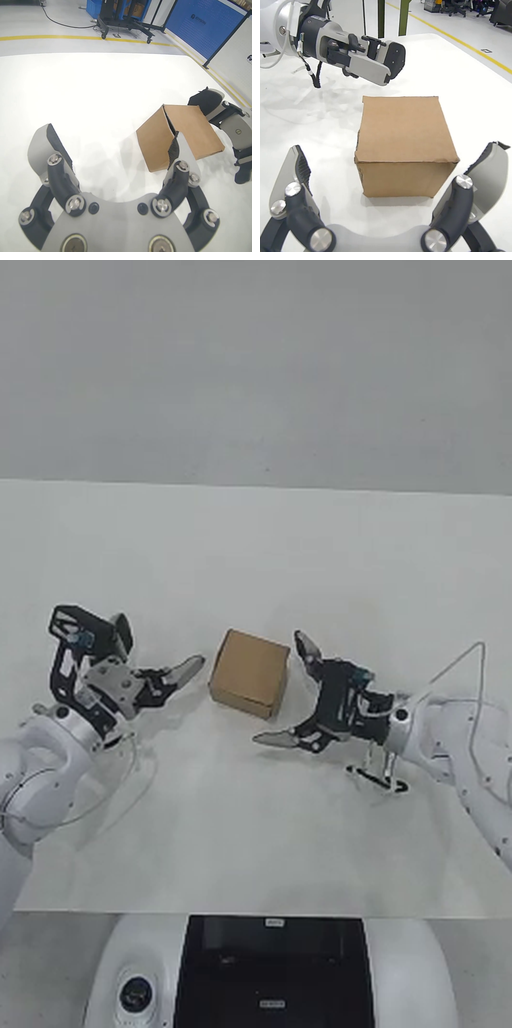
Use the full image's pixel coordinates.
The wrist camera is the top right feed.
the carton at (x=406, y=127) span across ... 8.0 cm
